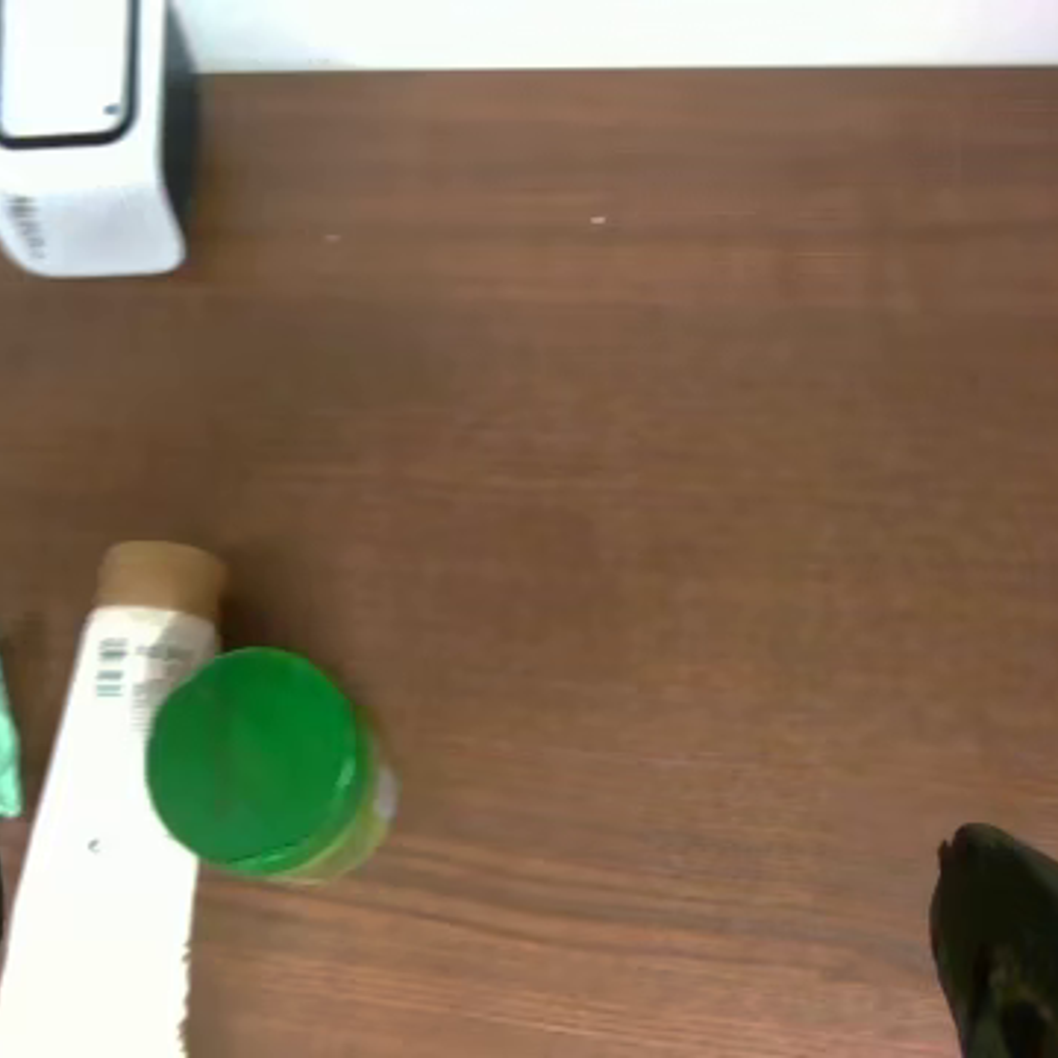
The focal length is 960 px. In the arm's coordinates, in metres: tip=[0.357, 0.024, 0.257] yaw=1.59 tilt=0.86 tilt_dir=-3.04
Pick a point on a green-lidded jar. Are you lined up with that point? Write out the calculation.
Green-lidded jar: pixel (268, 777)
Going straight down, the gripper lands at: (517, 936)
Offset right in the picture ≈ -0.071 m
Offset up in the picture ≈ 0.042 m
Picture right, in the arm's axes = (cos(yaw), sin(yaw)) = (cos(1.59), sin(1.59)) = (-0.019, 1.000)
Picture up, in the arm's axes = (-sin(yaw), cos(yaw)) = (-1.000, -0.019)
Move = offset right · picture right + offset up · picture up = -0.071 · (-0.019, 1.000) + 0.042 · (-1.000, -0.019) = (-0.041, -0.072) m
New position = tip + move = (0.357, 0.024) + (-0.041, -0.072) = (0.316, -0.048) m
Distance to move = √((-0.041)² + (-0.072)²) = 0.083 m
Lined up (within 0.02 m)? 0.083 ≥ 0.02, so no
